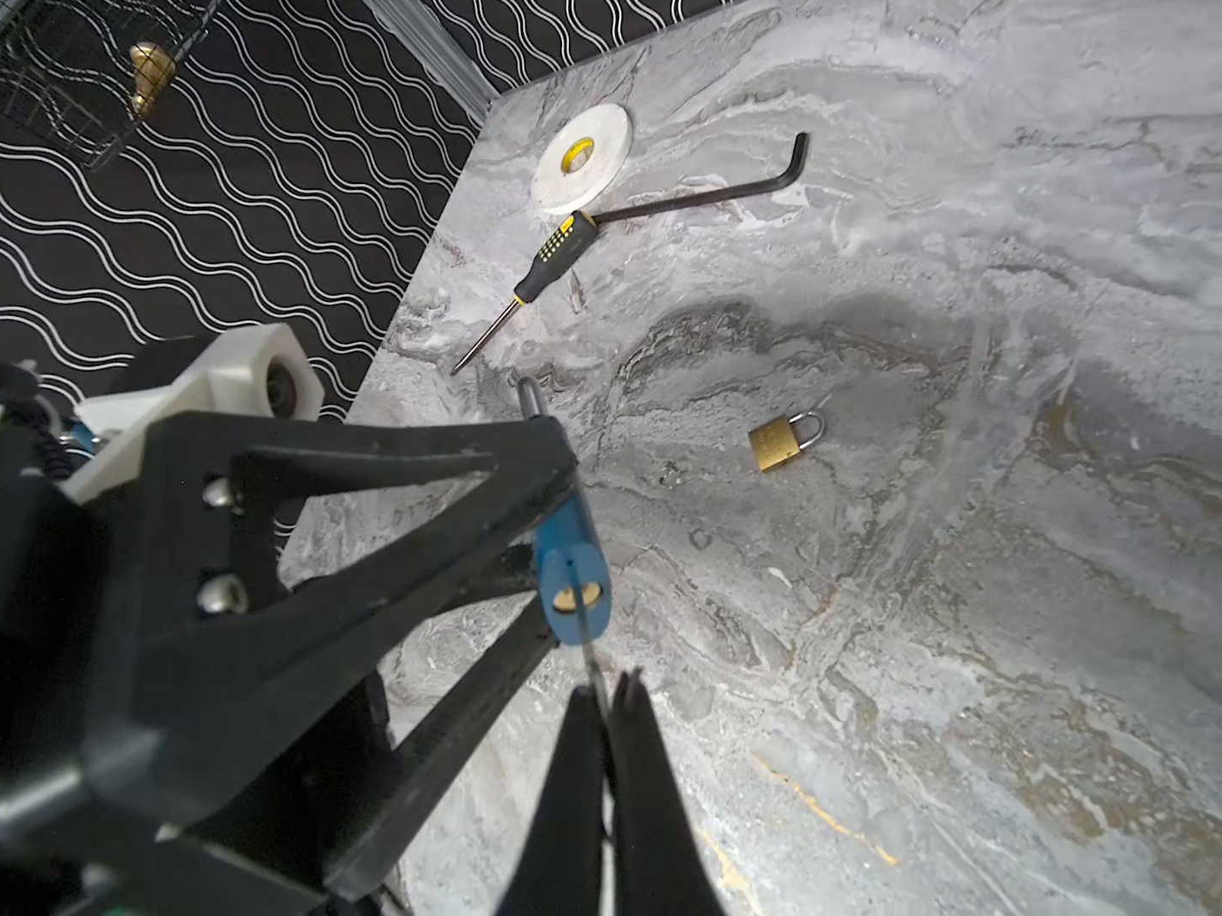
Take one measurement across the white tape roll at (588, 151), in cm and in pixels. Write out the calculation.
Actual size ≈ 11.8 cm
Edge pixels: (537, 204), (627, 115)
Size in pixels = √((627 - 537)² + (204 - 115)²) = 127 px
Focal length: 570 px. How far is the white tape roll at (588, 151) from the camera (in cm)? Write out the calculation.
Depth = focal length · actual size / size in pixels = 570 · 11.8 / 127 = 53.0 cm
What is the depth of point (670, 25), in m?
0.598
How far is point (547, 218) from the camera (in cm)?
56.8
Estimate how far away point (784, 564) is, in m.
0.300
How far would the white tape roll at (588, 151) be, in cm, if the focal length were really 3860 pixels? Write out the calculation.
Depth = focal length · actual size / size in pixels = 3860 · 11.8 / 127 = 358.6 cm
